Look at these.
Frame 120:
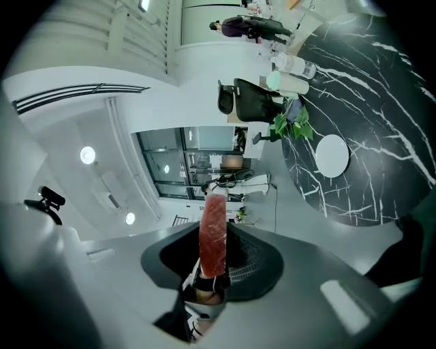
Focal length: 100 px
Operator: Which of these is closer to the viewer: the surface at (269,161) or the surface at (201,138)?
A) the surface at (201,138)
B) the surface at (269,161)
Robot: B
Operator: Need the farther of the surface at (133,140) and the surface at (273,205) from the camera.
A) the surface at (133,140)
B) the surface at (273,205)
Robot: A
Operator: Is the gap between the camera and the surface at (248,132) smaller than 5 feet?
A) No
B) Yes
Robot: A
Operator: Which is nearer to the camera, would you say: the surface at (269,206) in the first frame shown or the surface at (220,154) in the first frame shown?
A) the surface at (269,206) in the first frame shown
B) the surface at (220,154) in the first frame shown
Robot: A
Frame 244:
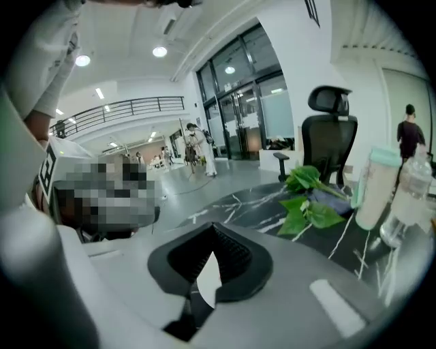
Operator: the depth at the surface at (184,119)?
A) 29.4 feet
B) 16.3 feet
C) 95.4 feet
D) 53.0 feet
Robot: B
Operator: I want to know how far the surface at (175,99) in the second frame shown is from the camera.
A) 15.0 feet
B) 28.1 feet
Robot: A
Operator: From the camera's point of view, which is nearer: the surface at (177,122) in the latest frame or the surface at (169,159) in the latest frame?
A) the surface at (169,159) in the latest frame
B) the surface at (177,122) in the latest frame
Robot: B
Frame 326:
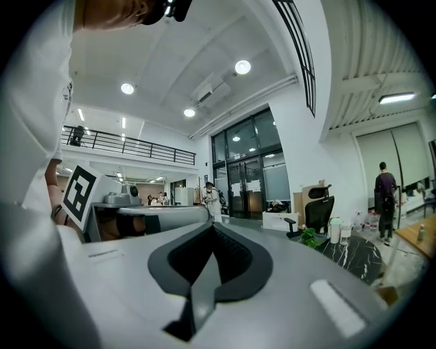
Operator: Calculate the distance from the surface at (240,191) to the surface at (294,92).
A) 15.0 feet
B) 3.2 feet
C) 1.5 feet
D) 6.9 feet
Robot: A
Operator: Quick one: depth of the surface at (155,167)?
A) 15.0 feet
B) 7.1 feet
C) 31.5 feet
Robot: A
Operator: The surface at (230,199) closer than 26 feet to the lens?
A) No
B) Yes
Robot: B
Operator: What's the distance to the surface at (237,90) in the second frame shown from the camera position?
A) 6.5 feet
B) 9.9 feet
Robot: B
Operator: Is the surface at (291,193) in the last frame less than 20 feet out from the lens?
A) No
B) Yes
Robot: B
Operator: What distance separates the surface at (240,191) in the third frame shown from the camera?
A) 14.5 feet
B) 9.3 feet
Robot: A
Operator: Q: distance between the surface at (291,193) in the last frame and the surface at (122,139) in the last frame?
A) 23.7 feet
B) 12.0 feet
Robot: A
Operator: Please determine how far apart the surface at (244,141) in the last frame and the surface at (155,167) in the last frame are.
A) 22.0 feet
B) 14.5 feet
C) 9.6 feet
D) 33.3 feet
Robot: B
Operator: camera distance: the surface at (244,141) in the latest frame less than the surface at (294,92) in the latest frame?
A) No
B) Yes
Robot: A
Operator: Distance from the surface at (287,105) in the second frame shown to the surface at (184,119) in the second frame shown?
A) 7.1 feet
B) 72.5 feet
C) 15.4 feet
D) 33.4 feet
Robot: C
